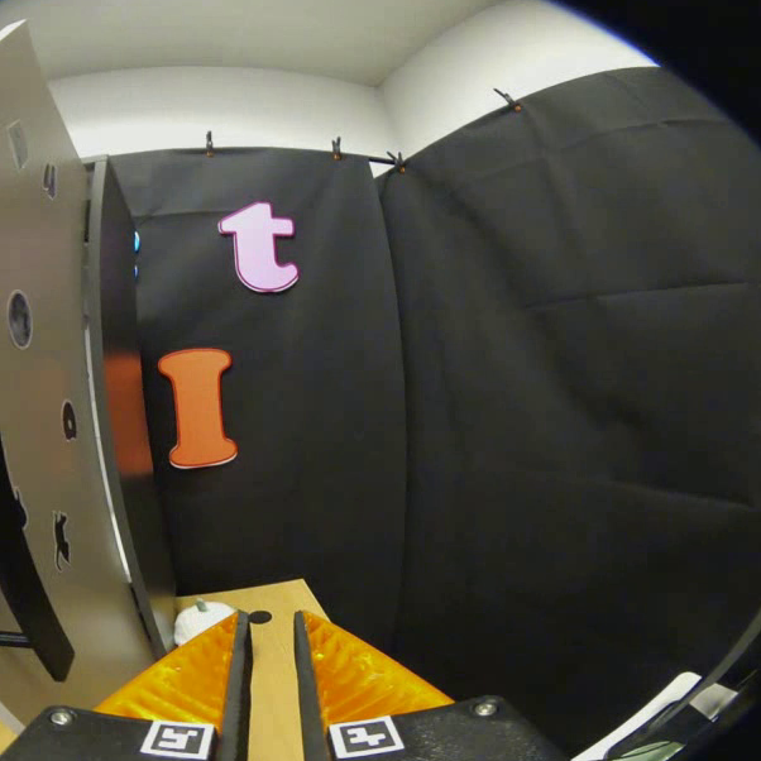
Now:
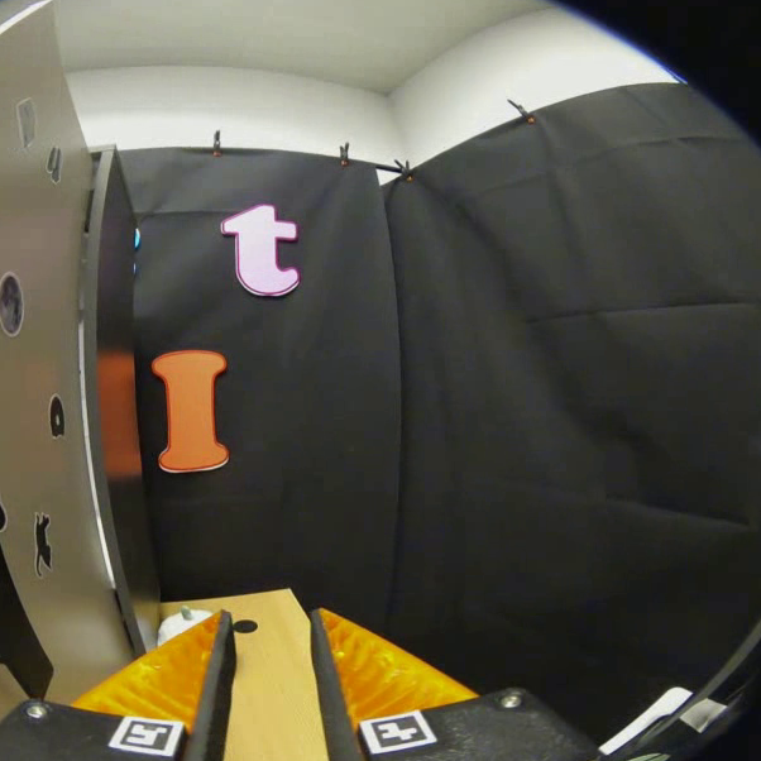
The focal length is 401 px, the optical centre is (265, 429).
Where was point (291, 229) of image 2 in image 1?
[288, 225]
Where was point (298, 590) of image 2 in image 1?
[311, 580]
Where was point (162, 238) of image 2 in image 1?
[161, 239]
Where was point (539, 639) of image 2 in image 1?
[548, 622]
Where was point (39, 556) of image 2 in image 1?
[59, 552]
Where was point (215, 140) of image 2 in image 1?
[207, 141]
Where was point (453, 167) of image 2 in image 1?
[444, 157]
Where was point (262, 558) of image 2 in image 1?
[274, 548]
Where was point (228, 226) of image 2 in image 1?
[225, 226]
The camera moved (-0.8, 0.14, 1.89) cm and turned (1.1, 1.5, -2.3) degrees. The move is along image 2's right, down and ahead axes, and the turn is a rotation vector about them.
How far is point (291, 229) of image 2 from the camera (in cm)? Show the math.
Same point in image 1: (288, 225)
Lens distortion: too large to triangulate
Depth ≈ 92.5 cm
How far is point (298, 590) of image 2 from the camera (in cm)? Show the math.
Same point in image 1: (311, 580)
Lens distortion: too large to triangulate
Depth ≈ 100.6 cm
